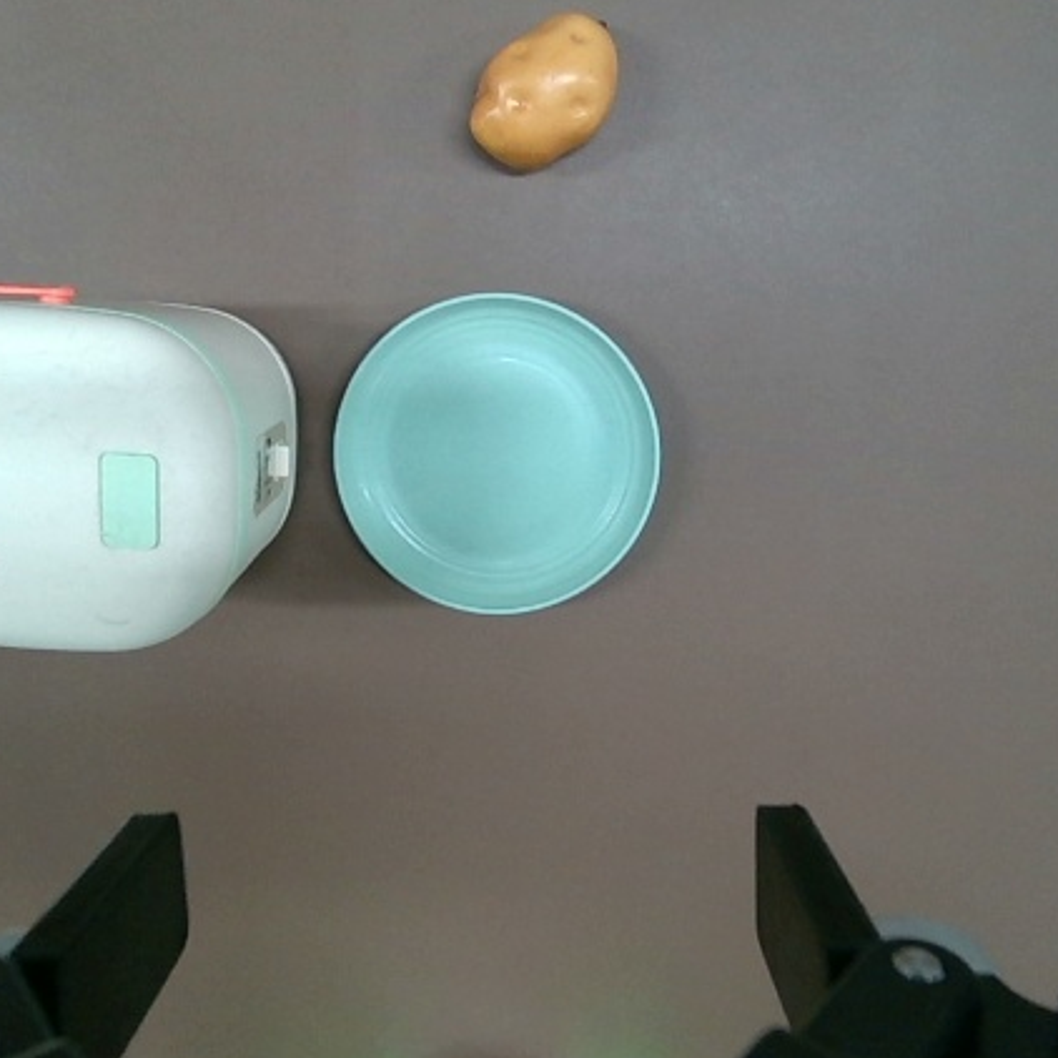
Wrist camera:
**For my lab report, what is the width of the potato near (542, 101) in centimeters?**
approximately 6.4 centimeters

**Guess how far the potato near (542, 101) is from the lens. Report lengths in centimeters.**
approximately 51.9 centimeters

**How long is the potato near (542, 101) at its longest point in centimeters?**
approximately 9.0 centimeters

